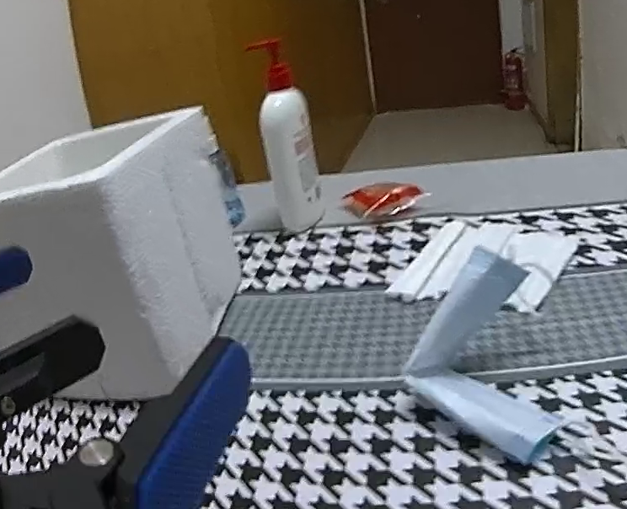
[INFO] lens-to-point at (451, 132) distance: 128.5 inches
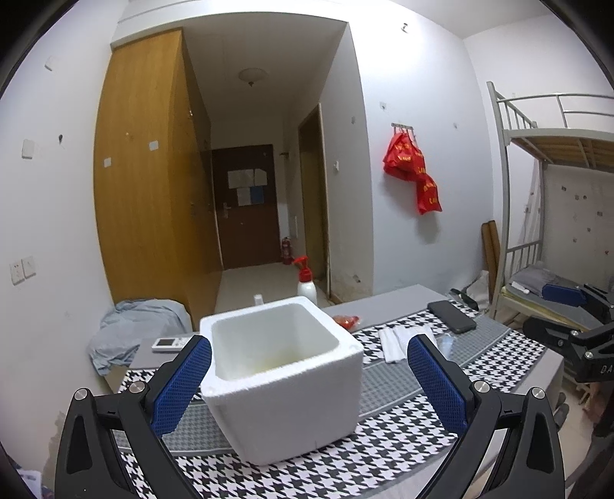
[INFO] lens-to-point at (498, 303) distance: 46.8 inches
